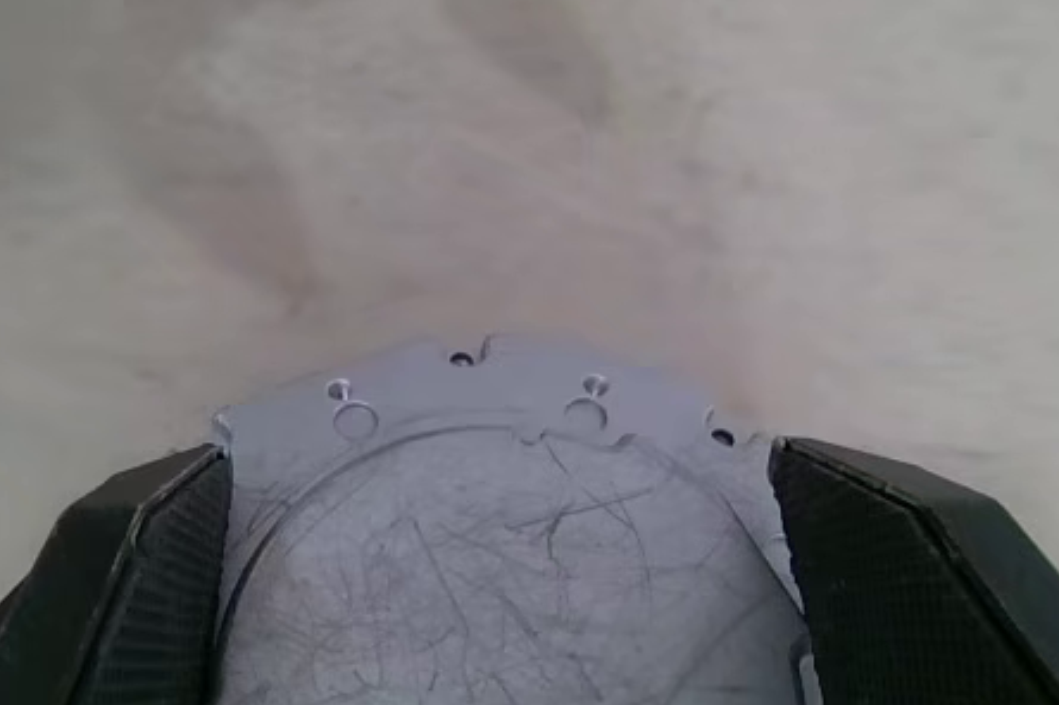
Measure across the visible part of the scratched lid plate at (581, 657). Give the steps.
Physical size ≈ 5.6 cm
Edge pixels: (220, 657), (803, 657)
Size in the image = 803 - 220 = 583 px
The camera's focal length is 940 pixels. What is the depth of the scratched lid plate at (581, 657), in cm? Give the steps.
Distance from the camera = focal length * physical size / size in the image = 940 * 5.6 / 583 = 9.0 cm
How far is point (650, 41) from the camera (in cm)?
18.7
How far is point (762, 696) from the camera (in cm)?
8.7
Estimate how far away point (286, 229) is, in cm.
16.4
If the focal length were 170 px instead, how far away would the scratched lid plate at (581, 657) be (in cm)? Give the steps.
Distance from the camera = focal length * physical size / size in the image = 170 * 5.6 / 583 = 1.6 cm
